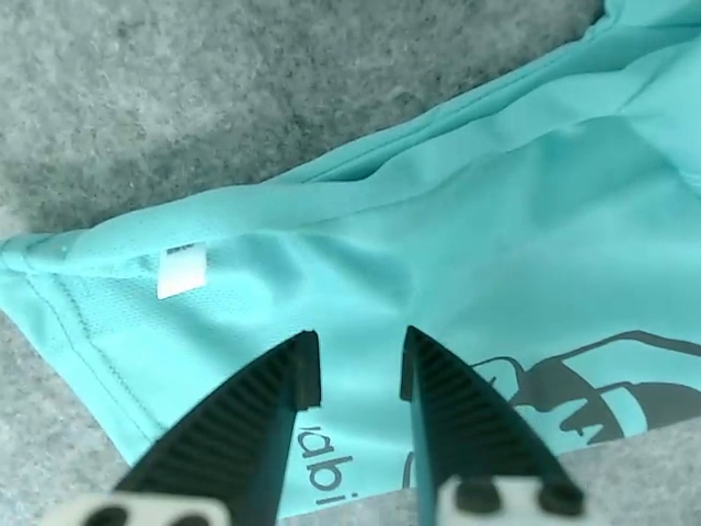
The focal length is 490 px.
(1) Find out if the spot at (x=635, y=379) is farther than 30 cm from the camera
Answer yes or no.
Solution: no
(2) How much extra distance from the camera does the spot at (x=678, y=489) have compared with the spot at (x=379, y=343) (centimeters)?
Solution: around 6.7 cm
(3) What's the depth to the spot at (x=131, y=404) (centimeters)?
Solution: around 17.2 cm
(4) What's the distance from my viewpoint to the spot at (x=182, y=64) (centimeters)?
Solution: around 13.3 cm
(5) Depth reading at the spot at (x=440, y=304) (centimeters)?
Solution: around 15.2 cm
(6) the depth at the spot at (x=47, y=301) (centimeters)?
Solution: around 15.0 cm
